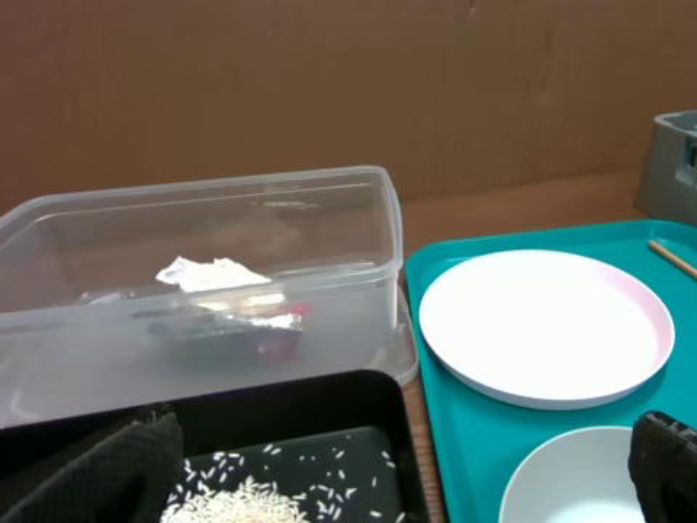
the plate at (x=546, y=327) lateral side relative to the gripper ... right
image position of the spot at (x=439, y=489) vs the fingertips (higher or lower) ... lower
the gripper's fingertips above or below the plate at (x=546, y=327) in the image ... below
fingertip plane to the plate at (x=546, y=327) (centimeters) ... 24.1
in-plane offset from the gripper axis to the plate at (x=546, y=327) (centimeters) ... 10.9 right, 13.7 down
